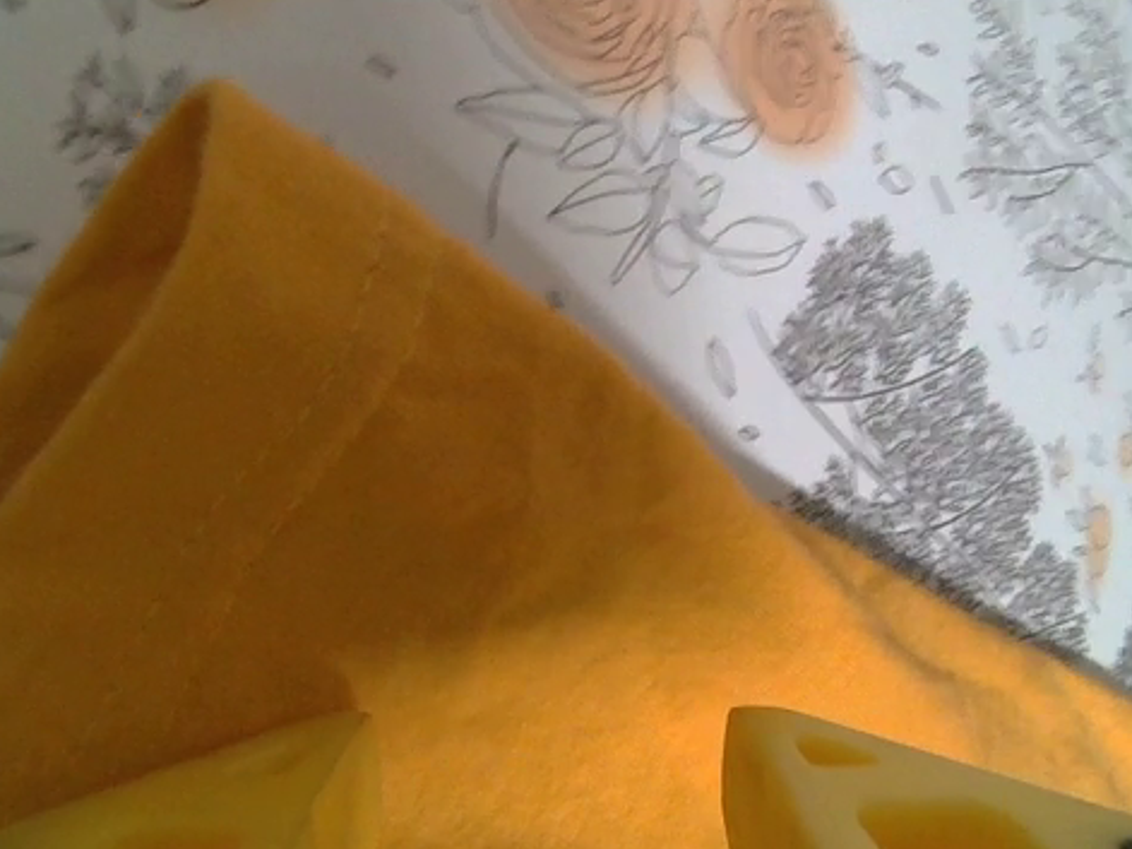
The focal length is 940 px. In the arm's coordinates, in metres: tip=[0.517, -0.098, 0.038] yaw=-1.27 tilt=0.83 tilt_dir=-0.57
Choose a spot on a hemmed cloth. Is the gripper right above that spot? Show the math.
Hemmed cloth: at (311, 503)
Where the gripper would land: (481, 724)
Error right in the picture ≈ -0.021 m
Error up in the picture ≈ 0.025 m
Picture right, in the arm's axes = (cos(yaw), sin(yaw)) = (cos(-1.27), sin(-1.27)) = (0.296, -0.955)
Picture up, in the arm's axes = (-sin(yaw), cos(yaw)) = (0.955, 0.296)
Move = error right × picture right + error up × picture up = -0.021 × (0.296, -0.955) + 0.025 × (0.955, 0.296) = (0.018, 0.027) m
Goal = tip + move = (0.517, -0.098) + (0.018, 0.027) = (0.535, -0.071) m
Distance to move = √(0.018² + 0.027²) = 0.032 m
Lined up (within 0.02 m)? 0.032 ≥ 0.02, so no
